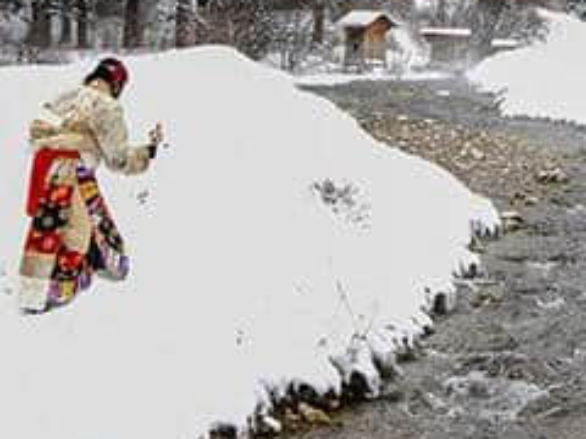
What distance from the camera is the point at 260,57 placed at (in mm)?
45874

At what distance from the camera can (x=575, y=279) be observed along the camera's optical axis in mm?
14013

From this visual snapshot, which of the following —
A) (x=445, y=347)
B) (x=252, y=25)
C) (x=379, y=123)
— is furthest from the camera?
(x=252, y=25)

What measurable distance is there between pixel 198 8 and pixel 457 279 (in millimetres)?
29823

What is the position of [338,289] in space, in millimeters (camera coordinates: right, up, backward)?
(458, -683, -11218)

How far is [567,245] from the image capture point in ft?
52.1

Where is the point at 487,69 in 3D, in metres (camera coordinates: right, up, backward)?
(8.13, 6.30, -46.35)

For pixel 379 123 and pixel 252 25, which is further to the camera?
pixel 252 25

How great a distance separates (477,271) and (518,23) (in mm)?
52214

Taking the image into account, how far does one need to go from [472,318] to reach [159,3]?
118ft

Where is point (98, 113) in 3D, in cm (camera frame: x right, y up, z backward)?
(-142, 79, -852)

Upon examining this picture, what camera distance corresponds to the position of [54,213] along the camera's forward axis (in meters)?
8.70

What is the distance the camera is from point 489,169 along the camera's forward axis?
72.4 feet

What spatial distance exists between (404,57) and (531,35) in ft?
36.9

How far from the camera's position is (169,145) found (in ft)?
38.6

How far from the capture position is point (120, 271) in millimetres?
9372

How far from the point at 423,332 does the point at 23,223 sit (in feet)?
14.4

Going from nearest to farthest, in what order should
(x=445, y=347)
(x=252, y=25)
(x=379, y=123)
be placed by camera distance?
(x=445, y=347) → (x=379, y=123) → (x=252, y=25)

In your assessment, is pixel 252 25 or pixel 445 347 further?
pixel 252 25

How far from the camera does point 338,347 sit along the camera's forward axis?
10324 millimetres

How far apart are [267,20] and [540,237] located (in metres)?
32.6

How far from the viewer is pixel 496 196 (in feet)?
63.5
